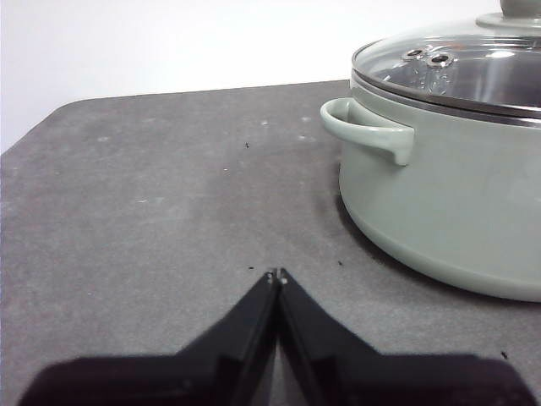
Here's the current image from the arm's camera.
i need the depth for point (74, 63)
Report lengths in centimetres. 70.4 cm
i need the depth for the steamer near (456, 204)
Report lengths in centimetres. 22.8 cm
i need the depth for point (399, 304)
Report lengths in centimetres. 26.6 cm
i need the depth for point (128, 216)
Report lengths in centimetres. 38.1 cm
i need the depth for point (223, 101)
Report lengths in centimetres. 68.5 cm
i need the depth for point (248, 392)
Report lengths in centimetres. 8.0 cm
